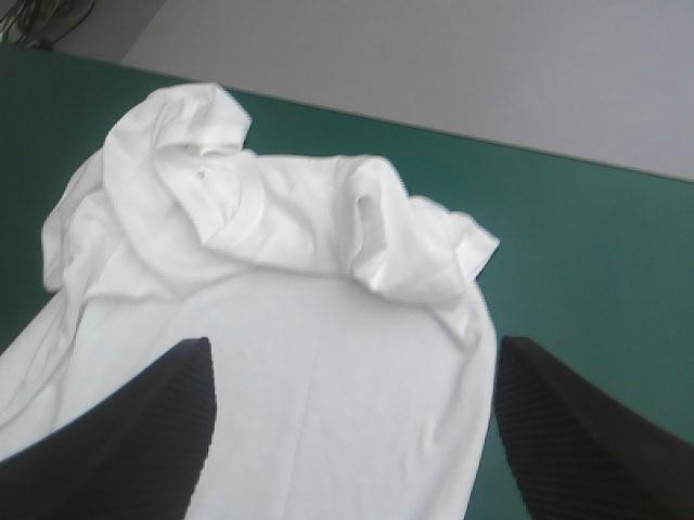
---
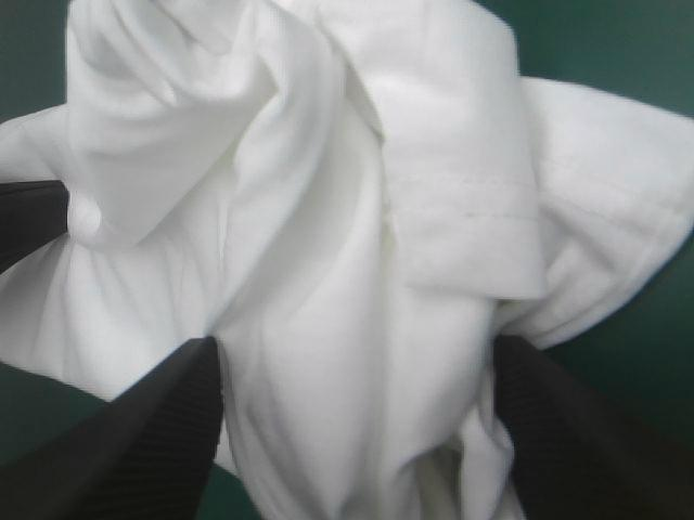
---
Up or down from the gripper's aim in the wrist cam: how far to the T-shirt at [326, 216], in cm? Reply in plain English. Seen from the wrist camera, the T-shirt at [326, 216] sits off the gripper axis vertically, at 3.7 centimeters up.
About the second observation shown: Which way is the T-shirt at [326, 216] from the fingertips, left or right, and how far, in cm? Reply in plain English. To line the gripper up with the T-shirt at [326, 216], it needs to move 0.5 centimeters to the left.
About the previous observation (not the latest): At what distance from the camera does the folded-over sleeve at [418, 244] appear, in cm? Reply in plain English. Looking through the camera, the folded-over sleeve at [418, 244] is about 44.4 centimeters away.
